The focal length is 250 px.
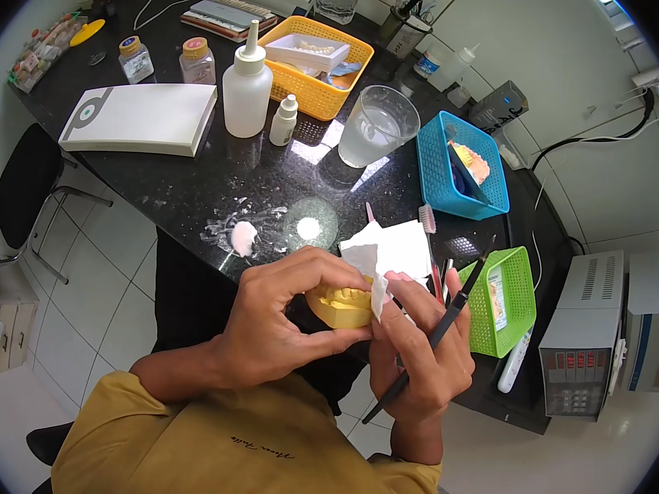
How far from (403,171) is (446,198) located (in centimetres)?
7.1

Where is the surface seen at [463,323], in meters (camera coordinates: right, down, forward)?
(0.107, 0.059, 0.175)

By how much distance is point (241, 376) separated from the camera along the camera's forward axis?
0.525ft

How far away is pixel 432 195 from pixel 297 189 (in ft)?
0.561

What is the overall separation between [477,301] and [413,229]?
0.130 meters

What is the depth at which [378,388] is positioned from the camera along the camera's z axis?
0.547ft

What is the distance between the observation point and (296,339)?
0.167 metres

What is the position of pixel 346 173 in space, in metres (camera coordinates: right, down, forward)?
(0.021, -0.088, 0.294)

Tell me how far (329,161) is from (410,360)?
0.772ft

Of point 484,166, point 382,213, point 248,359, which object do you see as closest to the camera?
point 248,359

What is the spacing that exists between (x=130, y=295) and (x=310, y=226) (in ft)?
2.573

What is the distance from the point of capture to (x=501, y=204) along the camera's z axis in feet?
1.040

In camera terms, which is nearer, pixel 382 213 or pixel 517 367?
pixel 382 213

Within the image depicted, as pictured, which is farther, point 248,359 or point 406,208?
point 406,208

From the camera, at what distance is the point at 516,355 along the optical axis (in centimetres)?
36.9

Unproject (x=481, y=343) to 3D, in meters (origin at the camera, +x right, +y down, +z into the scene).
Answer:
(0.212, 0.131, 0.286)

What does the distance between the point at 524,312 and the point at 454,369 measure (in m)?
0.304

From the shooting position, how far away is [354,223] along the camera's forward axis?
0.289m

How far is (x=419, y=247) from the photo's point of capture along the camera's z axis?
0.963 ft

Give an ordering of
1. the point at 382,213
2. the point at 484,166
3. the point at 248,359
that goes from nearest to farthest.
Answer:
the point at 248,359
the point at 382,213
the point at 484,166

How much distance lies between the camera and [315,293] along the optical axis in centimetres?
18.4

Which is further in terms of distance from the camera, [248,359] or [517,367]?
[517,367]

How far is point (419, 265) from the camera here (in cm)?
29.0
